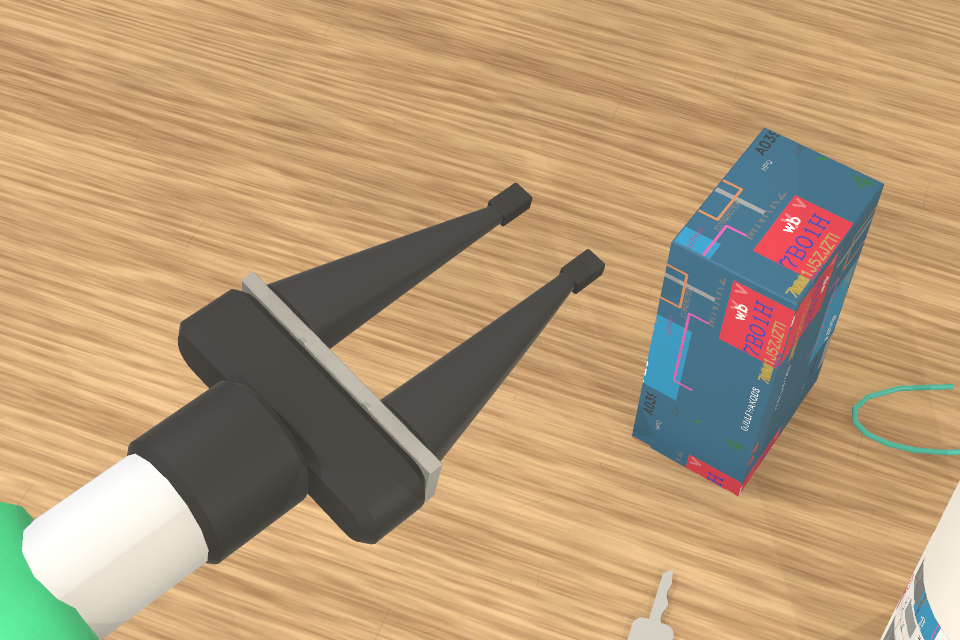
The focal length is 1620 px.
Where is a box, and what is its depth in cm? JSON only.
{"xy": [751, 307], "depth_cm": 72.2}
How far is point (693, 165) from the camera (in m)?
0.97
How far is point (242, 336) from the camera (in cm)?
57.0
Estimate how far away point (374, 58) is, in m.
1.02
